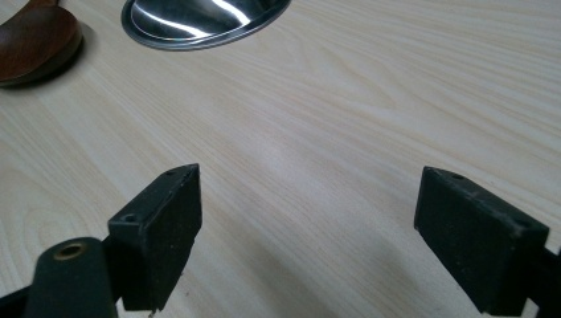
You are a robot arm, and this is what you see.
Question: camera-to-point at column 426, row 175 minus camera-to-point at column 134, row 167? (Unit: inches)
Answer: Approx. -2.8 in

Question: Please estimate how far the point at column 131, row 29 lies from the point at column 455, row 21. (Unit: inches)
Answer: Approx. 9.5 in

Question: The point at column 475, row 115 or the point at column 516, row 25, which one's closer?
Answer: The point at column 475, row 115

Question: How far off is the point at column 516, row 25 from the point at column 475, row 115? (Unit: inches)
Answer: Approx. 3.5 in

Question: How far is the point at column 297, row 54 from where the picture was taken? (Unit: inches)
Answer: Approx. 7.6 in

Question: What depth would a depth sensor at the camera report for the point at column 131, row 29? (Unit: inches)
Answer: Approx. 8.9 in

